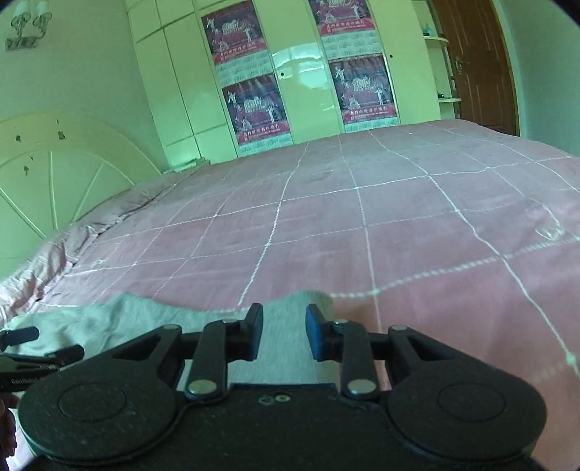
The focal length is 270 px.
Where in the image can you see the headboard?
[54, 174]

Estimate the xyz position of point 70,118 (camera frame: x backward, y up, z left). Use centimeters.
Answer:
(-98.8, 68.8, 113.9)

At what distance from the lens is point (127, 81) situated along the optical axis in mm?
1452

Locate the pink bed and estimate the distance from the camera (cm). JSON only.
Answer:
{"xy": [363, 225], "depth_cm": 38.7}

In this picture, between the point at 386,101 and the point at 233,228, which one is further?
the point at 386,101

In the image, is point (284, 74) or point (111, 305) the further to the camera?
point (284, 74)

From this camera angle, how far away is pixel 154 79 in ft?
5.339

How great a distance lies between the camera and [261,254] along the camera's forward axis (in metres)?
0.400

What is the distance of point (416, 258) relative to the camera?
28.4cm

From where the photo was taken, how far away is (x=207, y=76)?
1.613 metres

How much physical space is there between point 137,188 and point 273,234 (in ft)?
3.622

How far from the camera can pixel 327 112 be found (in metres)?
1.681

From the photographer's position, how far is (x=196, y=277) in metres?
0.393

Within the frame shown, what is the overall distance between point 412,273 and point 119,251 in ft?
2.105

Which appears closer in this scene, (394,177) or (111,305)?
(111,305)

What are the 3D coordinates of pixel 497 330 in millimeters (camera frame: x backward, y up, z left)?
(-158, -65, -169)

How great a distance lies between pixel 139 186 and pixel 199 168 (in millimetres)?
361

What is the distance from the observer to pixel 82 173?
3.590 ft

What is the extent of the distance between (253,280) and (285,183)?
36.8 cm
